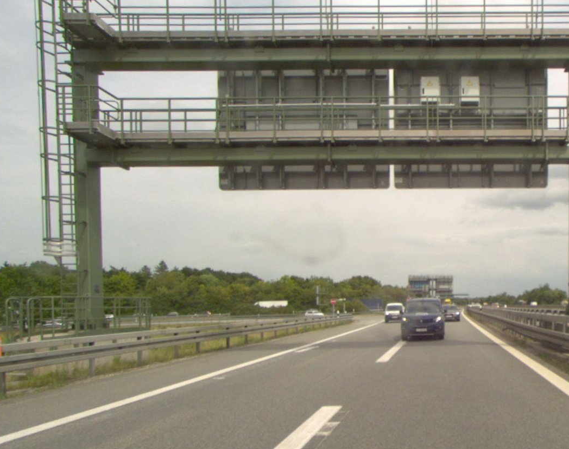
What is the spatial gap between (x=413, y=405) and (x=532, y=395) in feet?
6.96

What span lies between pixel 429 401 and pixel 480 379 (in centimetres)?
243

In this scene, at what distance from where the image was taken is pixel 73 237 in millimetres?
16694

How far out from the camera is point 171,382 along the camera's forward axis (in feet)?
40.5

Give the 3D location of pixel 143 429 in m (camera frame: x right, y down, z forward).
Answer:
(-1.92, 2.94, 7.57)

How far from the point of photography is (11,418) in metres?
9.36

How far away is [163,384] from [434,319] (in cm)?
1105

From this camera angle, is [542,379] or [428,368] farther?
[428,368]

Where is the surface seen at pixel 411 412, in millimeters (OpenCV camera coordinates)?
(1837, 2784, 6912)

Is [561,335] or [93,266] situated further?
[93,266]

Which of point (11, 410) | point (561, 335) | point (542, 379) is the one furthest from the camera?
point (561, 335)

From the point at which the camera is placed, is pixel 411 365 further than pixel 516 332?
No

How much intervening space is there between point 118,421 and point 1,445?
143 centimetres

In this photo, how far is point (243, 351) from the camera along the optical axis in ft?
64.7

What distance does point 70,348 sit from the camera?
44.0ft

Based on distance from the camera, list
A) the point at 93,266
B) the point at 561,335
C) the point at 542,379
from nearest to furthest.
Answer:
1. the point at 542,379
2. the point at 561,335
3. the point at 93,266

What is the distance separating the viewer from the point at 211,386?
11.2 meters

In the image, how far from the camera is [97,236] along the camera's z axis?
17376mm

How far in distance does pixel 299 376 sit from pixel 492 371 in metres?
4.62

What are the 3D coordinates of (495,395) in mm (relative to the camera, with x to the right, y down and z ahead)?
(3580, 2891, 7669)

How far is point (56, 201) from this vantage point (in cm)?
1600

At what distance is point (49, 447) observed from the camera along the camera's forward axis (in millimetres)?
7071

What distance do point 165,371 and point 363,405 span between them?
8.16 metres
